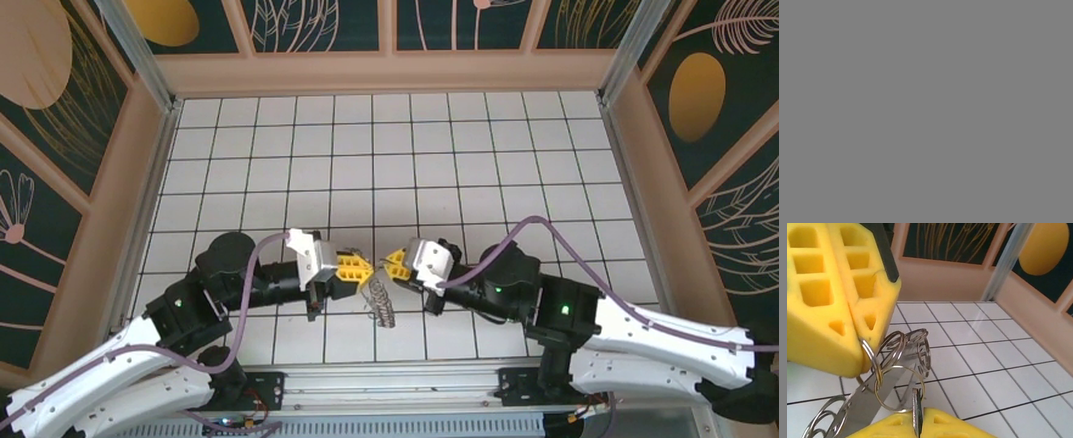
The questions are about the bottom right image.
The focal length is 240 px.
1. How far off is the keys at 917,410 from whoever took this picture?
About 0.083 metres.
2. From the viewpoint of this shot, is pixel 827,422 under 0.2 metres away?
No
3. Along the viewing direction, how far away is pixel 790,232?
Somewhere near 0.084 metres.
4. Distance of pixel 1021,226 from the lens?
I'd estimate 0.816 metres.
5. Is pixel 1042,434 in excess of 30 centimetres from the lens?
Yes
